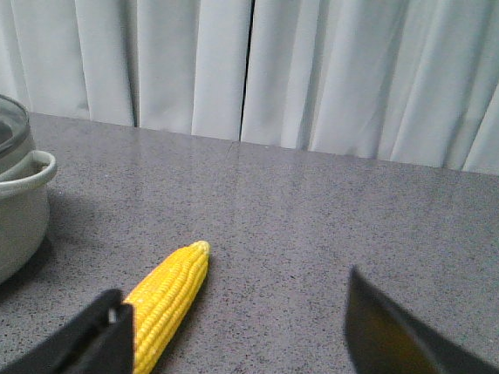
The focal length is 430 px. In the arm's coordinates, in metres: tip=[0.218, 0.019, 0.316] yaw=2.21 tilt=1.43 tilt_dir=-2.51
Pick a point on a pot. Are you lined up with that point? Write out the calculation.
Pot: pixel (0, 173)
Spot straight below the gripper: below the image
Error right in the image ≈ -0.190 m
Error up in the image ≈ 0.236 m
Image right, in the arm's axes = (cos(yaw), sin(yaw)) = (cos(2.21), sin(2.21)) = (-0.597, 0.803)
Image up, in the arm's axes = (-sin(yaw), cos(yaw)) = (-0.803, -0.597)
Move = error right · image right + error up · image up = -0.190 · (-0.597, 0.803) + 0.236 · (-0.803, -0.597) = (-0.076, -0.293) m
New position = tip + move = (0.218, 0.019) + (-0.076, -0.293) = (0.142, -0.274) m
Length of the move = √((-0.076)² + (-0.293)²) = 0.303 m
Lined up (within 0.02 m)? 0.303 ≥ 0.02, so no
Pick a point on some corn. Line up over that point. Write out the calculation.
Corn: pixel (160, 300)
Spot straight below the gripper: below the image
Error right in the image ≈ -0.054 m
Error up in the image ≈ 0.184 m
Image right, in the arm's axes = (cos(yaw), sin(yaw)) = (cos(2.21), sin(2.21)) = (-0.597, 0.803)
Image up, in the arm's axes = (-sin(yaw), cos(yaw)) = (-0.803, -0.597)
Move = error right · image right + error up · image up = -0.054 · (-0.597, 0.803) + 0.184 · (-0.803, -0.597) = (-0.116, -0.153) m
New position = tip + move = (0.218, 0.019) + (-0.116, -0.153) = (0.102, -0.134) m
Length of the move = √((-0.116)² + (-0.153)²) = 0.192 m
Lined up already (within 0.02 m)? 0.192 ≥ 0.02, so no
